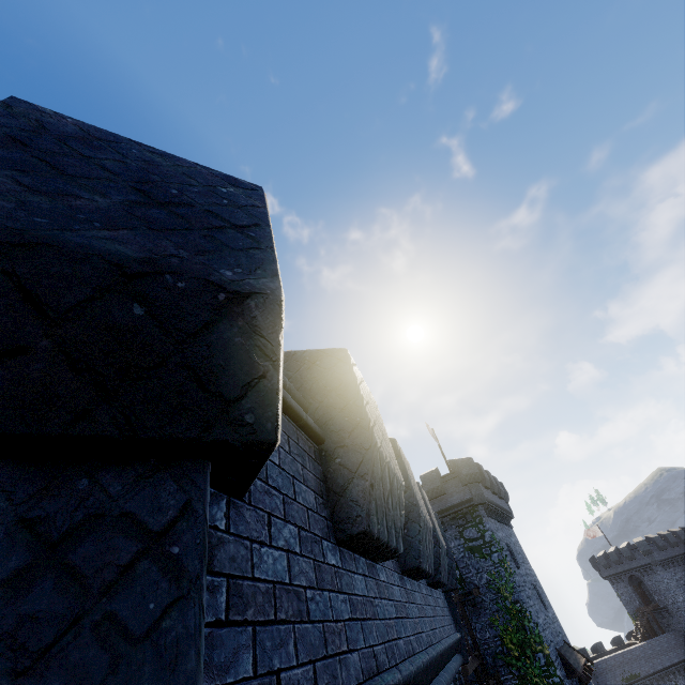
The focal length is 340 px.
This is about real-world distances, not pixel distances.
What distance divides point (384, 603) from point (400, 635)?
44cm

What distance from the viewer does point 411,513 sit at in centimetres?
485

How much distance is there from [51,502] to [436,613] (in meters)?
7.11

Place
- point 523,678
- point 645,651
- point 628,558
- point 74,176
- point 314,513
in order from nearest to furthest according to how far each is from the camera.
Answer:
point 74,176 → point 314,513 → point 523,678 → point 645,651 → point 628,558

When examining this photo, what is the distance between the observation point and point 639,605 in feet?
169

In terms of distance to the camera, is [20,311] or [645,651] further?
[645,651]

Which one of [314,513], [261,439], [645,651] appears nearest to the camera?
[261,439]

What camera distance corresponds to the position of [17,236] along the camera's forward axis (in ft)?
3.77

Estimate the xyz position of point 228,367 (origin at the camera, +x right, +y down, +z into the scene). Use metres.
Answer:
(-0.44, 0.10, 1.32)

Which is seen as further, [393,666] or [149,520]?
[393,666]

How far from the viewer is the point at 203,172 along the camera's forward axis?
207cm

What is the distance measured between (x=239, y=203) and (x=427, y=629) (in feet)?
18.9

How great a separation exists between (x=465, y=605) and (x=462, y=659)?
59.9 feet

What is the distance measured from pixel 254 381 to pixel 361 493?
5.89ft

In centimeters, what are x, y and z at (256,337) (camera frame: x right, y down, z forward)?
(-36, -2, 143)

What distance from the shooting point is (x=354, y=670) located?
2.05 m

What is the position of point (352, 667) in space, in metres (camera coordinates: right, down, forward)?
(0.06, 1.94, 2.04)

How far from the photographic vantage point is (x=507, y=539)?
26141 millimetres

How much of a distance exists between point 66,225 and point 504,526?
34051 mm

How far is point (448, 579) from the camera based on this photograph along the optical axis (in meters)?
8.63

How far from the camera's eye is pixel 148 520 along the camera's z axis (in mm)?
1040

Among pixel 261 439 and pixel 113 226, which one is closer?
pixel 261 439

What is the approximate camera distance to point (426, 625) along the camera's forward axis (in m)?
4.76
